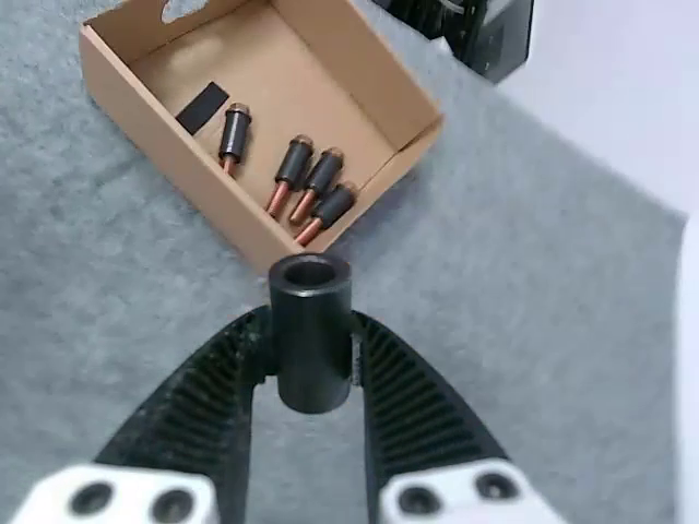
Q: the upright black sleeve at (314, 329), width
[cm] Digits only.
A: 2.2
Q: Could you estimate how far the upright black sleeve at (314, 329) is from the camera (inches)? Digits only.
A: 4.7
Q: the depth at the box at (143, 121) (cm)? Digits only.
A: 31.1
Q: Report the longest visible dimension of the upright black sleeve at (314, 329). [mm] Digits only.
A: 43
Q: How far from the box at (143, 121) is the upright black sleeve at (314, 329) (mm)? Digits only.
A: 246
